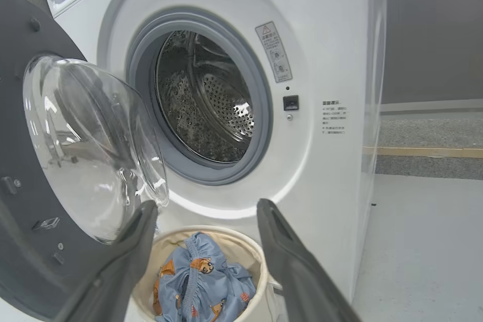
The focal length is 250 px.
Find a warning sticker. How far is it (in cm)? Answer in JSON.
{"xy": [273, 50], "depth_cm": 35.8}
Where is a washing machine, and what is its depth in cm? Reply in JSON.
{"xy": [331, 55], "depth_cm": 30.9}
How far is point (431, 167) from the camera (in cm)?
83.8
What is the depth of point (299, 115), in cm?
38.4
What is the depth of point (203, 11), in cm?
38.9
